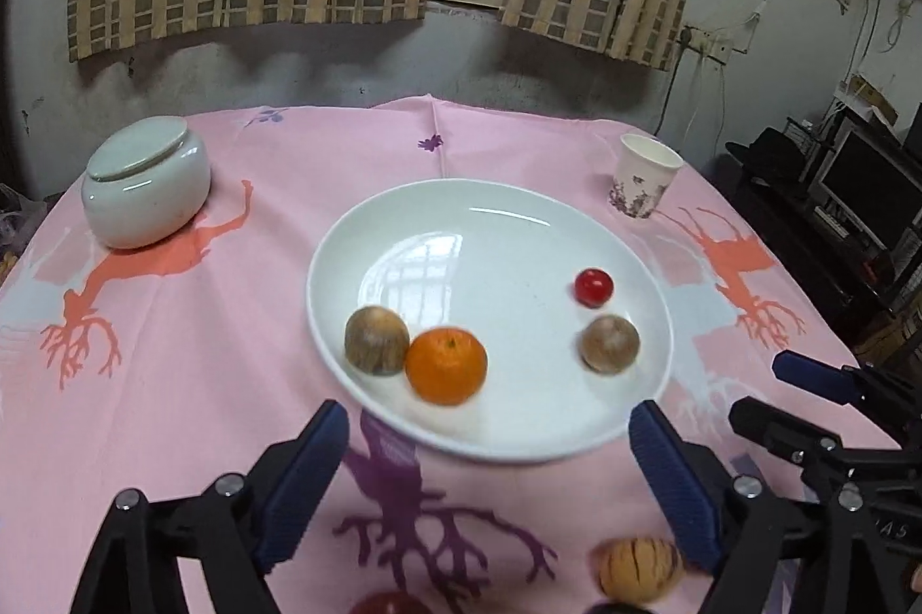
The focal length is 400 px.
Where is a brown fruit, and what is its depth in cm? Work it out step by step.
Position in the image: (377, 341)
Edge pixels: (366, 373), (385, 308)
Size in pixels = sqrt((385 - 366)^2 + (373 - 308)^2) = 68 px
Real size ≈ 3.9 cm
Distance = focal length * real size / size in pixels = 400 * 3.9 / 68 = 22.9 cm
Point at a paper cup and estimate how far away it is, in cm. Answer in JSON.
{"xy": [645, 185], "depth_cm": 37.9}
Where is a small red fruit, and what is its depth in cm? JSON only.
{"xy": [594, 288], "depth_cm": 29.4}
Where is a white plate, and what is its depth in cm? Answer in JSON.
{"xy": [488, 220], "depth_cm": 34.6}
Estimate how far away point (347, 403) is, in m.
0.216
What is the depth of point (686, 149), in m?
1.155
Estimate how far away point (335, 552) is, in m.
0.155
